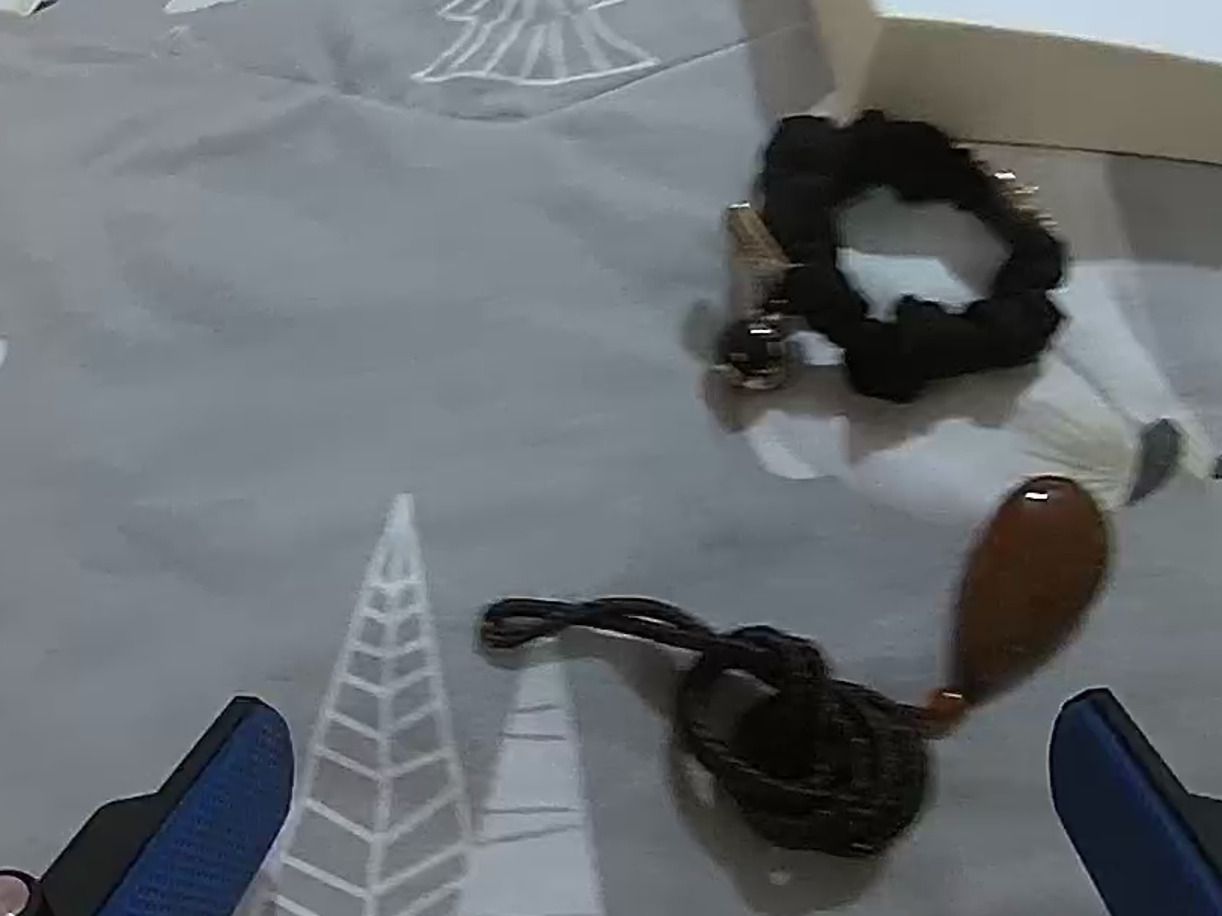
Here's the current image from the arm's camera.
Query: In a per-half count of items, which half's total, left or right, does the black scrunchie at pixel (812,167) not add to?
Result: Left.
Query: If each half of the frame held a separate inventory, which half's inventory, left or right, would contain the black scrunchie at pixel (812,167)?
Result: Right.
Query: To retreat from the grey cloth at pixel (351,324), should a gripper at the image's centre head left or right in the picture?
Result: Right.
